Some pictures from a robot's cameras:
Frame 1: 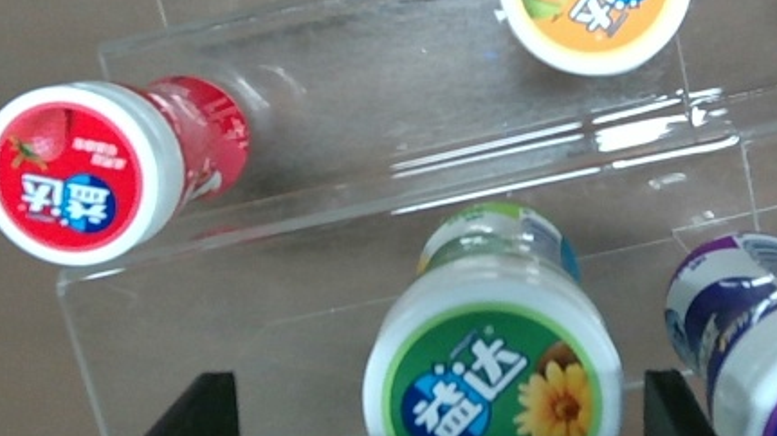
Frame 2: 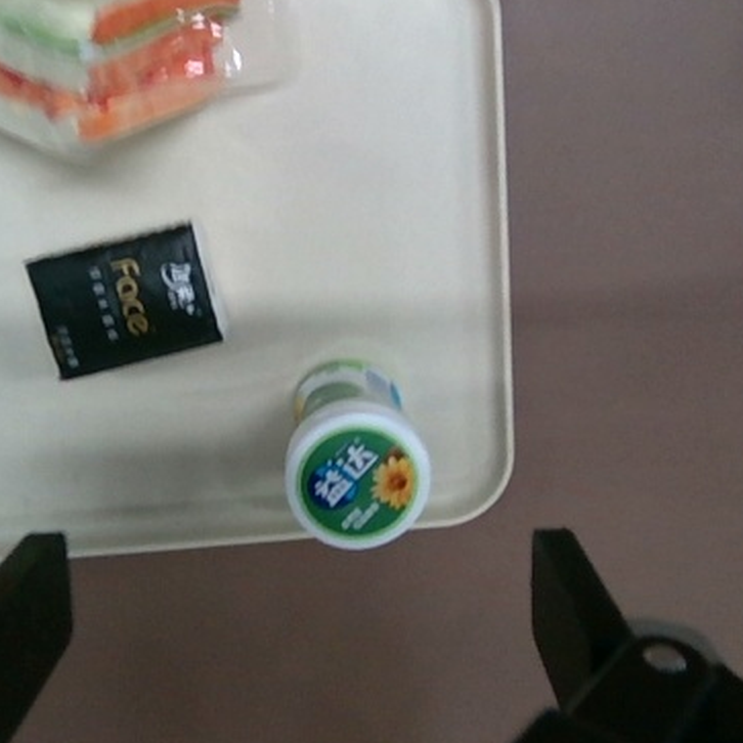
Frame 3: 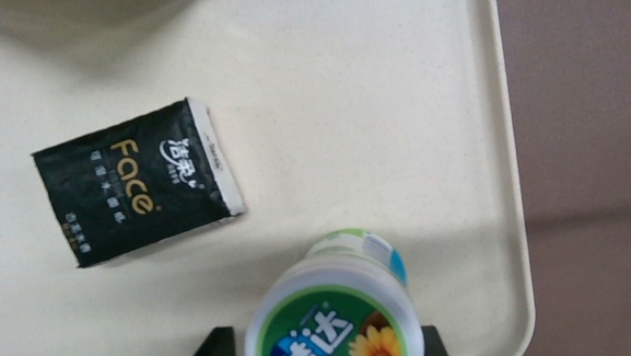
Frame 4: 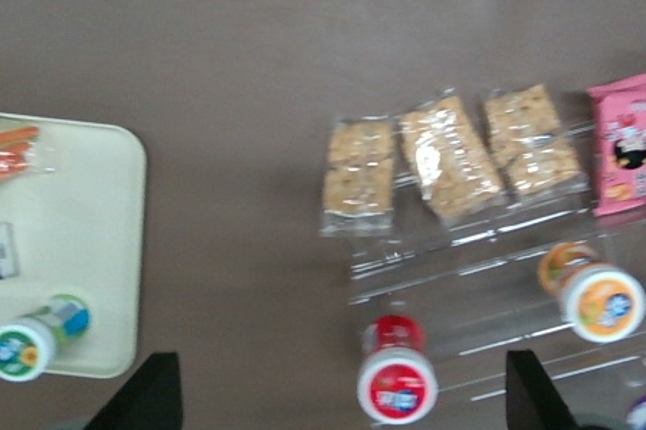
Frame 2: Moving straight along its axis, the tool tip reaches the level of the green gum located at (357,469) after 13cm.
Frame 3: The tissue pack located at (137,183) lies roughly 10cm from the fingertips.
